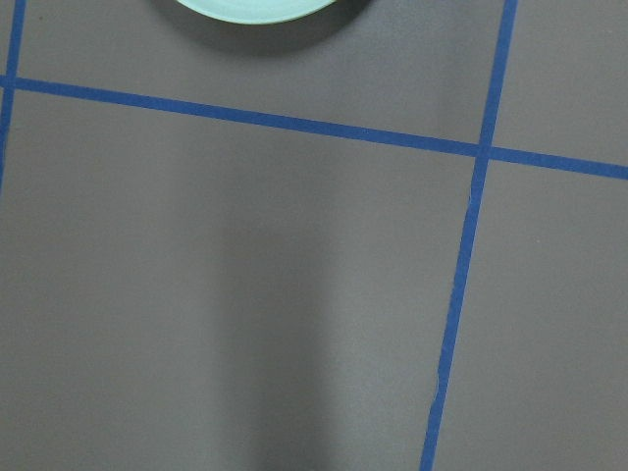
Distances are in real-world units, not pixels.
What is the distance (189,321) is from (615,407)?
1.174 ft

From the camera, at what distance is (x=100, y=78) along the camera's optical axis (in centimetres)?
38.4

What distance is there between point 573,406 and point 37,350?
0.461 metres

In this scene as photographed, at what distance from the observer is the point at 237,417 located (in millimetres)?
392

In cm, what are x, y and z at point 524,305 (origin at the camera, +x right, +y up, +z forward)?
(17.0, -5.8, 36.5)

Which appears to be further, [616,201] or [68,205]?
[68,205]

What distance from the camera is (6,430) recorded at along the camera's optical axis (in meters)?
0.411

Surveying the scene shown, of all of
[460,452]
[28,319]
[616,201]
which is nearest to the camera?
[616,201]

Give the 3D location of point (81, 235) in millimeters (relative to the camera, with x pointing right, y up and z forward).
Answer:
(-202, -1, 394)

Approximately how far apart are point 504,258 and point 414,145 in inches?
4.58

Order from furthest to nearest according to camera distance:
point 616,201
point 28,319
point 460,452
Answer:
point 28,319 → point 460,452 → point 616,201

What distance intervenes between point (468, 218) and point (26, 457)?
44.7 centimetres

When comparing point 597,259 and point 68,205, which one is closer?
point 597,259

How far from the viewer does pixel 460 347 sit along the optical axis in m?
0.372

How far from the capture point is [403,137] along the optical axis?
1.198ft

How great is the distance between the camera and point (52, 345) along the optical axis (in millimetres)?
402

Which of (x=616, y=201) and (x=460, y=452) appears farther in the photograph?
(x=460, y=452)

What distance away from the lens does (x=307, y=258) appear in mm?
378

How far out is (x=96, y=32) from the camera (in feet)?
1.253

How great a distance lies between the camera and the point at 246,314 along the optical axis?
0.386 meters

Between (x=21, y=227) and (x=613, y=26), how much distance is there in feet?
1.692

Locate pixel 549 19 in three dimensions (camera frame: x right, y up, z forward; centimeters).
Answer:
(18.3, 16.7, 35.1)

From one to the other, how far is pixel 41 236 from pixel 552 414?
459mm
